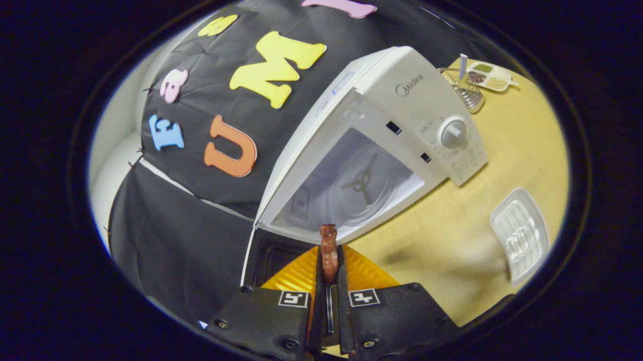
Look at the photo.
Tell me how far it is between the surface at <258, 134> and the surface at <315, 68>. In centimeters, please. roughly 38.1 cm
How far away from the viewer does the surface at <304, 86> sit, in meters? roughly 0.506 m
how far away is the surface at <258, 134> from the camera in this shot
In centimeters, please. roughly 60.3 cm
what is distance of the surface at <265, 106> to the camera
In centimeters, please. roughly 54.7 cm
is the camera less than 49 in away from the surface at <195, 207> yes
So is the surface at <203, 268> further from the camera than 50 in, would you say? no
